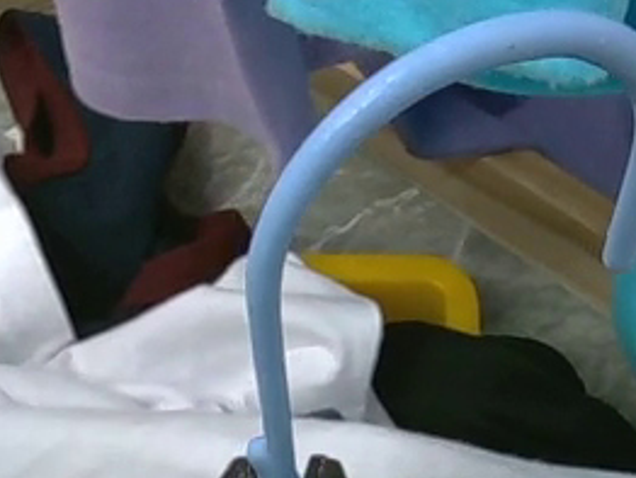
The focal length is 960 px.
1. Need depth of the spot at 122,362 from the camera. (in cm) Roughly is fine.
Somewhere near 29 centimetres.
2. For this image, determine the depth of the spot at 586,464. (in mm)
Roughly 308 millimetres from the viewpoint.
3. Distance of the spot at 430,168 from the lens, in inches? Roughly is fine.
I'd say 16 inches.
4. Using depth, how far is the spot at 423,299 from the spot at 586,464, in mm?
Just about 83 millimetres.
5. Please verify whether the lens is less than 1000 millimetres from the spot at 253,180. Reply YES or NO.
YES
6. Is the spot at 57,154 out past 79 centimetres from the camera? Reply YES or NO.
NO
